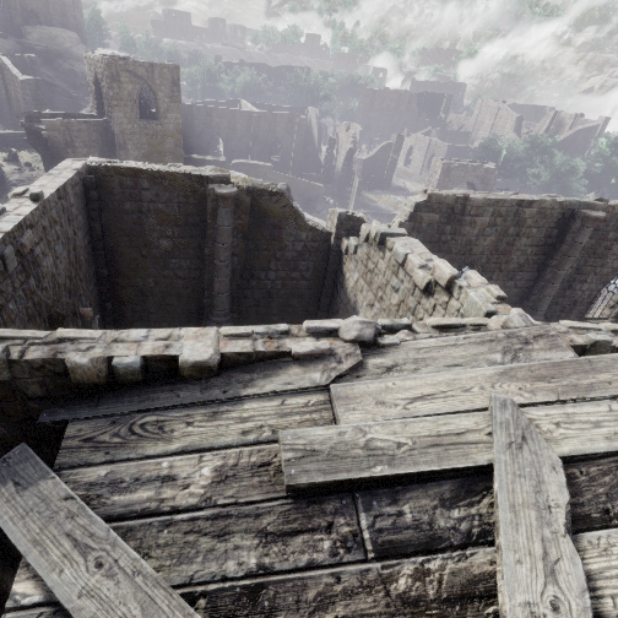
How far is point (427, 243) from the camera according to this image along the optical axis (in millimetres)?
16437

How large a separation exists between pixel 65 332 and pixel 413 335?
16.6 ft

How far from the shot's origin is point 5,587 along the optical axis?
691cm

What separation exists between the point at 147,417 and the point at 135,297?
438 inches

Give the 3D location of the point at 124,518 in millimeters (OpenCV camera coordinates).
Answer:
(-1997, 2253, 4064)

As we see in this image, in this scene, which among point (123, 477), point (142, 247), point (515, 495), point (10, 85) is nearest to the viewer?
point (515, 495)

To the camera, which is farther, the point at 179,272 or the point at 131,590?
the point at 179,272

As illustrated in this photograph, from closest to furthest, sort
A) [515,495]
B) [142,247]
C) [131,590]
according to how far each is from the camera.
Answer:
[131,590], [515,495], [142,247]

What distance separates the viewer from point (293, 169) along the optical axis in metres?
52.2

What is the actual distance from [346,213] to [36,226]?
32.6 ft

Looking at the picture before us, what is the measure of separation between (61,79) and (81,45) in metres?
7.06

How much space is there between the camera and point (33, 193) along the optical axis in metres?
8.92

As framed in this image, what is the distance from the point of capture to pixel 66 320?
1094 centimetres

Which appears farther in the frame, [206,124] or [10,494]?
[206,124]

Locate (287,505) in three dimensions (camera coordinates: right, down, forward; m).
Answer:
(-0.24, 2.11, 4.17)

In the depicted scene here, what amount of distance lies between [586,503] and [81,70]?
7218 cm

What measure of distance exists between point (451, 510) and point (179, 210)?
12.5 meters

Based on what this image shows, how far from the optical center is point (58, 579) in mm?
3494

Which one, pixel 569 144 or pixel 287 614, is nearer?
pixel 287 614

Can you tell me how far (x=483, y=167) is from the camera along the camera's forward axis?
48.1 meters

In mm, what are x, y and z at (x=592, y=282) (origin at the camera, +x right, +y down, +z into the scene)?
(13274, -1235, 19551)

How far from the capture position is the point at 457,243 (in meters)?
16.7

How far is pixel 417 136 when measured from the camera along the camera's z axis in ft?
230
